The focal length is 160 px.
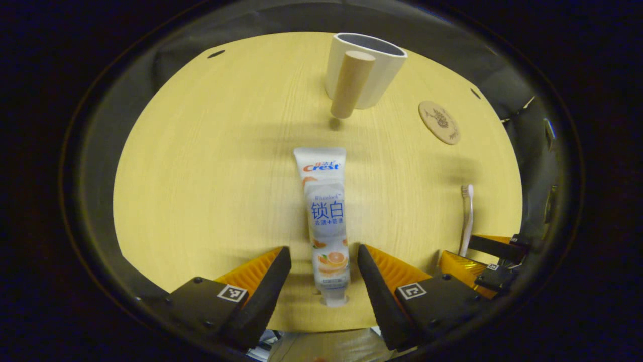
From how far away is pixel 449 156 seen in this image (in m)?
0.203

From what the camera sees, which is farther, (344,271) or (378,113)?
(378,113)

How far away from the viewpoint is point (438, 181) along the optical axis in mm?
188

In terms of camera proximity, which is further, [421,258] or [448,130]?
[448,130]

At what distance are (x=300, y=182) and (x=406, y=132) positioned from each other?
17.0 cm

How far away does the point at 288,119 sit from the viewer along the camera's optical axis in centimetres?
18.0

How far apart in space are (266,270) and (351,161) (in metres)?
0.150

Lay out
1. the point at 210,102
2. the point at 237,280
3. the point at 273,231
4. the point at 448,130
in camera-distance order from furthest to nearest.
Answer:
1. the point at 448,130
2. the point at 210,102
3. the point at 273,231
4. the point at 237,280

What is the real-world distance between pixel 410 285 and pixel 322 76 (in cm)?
30.8

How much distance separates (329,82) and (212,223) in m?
0.244

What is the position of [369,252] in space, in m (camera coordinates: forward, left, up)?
(0.129, -0.044, -0.073)

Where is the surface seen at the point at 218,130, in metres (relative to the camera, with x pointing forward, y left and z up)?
(0.168, 0.135, 0.077)

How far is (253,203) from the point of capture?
154mm

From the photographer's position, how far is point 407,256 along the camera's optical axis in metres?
0.159

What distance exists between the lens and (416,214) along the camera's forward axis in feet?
0.566

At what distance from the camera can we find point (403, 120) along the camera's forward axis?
8.02 inches

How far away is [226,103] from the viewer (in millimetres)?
179
